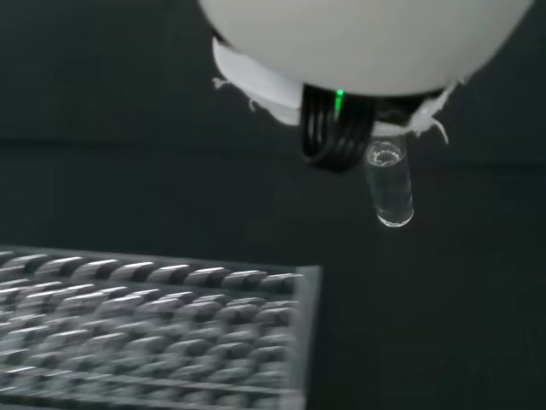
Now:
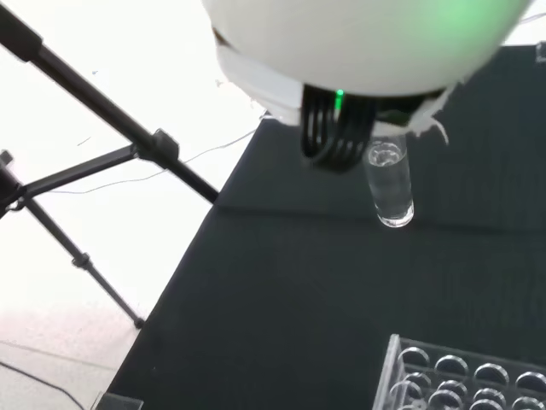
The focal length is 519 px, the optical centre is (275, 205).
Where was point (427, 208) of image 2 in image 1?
[43, 128]
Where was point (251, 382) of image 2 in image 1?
out of view
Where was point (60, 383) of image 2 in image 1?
out of view
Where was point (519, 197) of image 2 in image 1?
[131, 116]
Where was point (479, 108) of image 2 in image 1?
[117, 35]
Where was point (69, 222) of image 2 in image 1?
out of view
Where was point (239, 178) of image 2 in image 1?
out of view
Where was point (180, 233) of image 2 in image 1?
out of view
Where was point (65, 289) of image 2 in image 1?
out of view
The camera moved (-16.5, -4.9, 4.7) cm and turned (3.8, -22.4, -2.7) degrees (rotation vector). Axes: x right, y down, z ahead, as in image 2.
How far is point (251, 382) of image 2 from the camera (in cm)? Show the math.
Same point in image 1: out of view, so can't triangulate
Depth ~ 44.2 cm
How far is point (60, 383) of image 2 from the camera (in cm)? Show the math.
Same point in image 1: out of view, so can't triangulate
Depth ~ 139.1 cm
